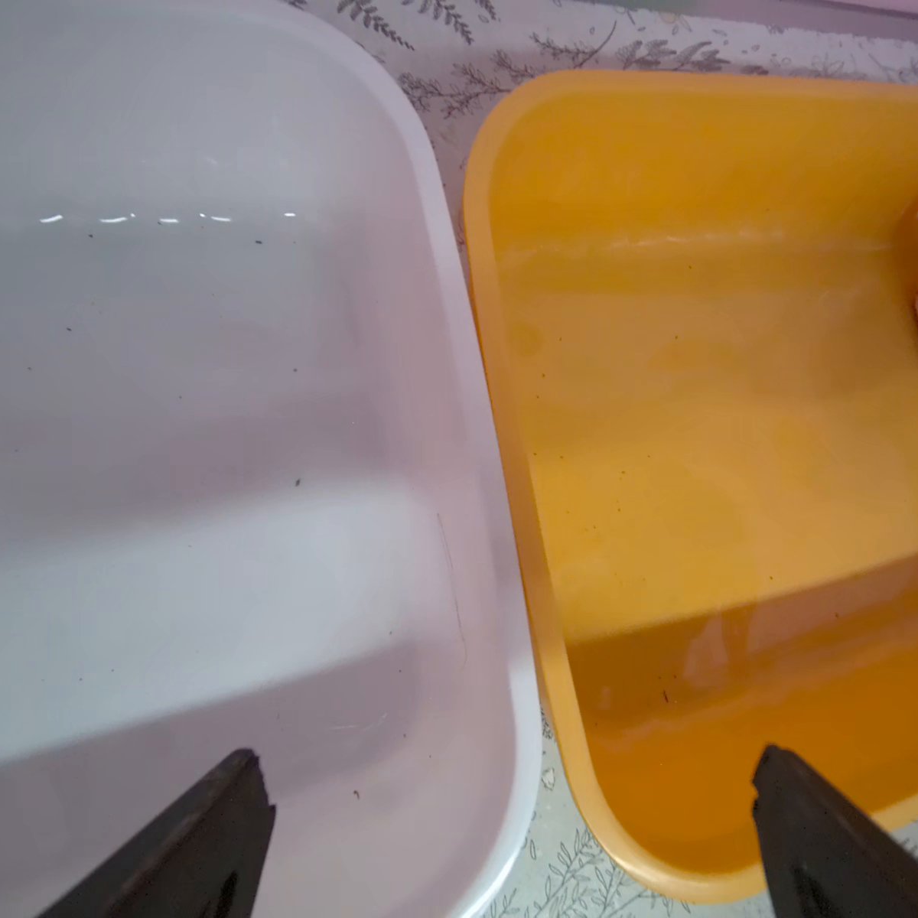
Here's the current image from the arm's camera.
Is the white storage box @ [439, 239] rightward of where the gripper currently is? no
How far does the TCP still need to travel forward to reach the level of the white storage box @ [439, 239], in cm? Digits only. 9.8
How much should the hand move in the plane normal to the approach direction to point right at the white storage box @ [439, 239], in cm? 2.4 to the left; 7.7 up
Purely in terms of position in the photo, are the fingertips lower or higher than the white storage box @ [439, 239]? lower
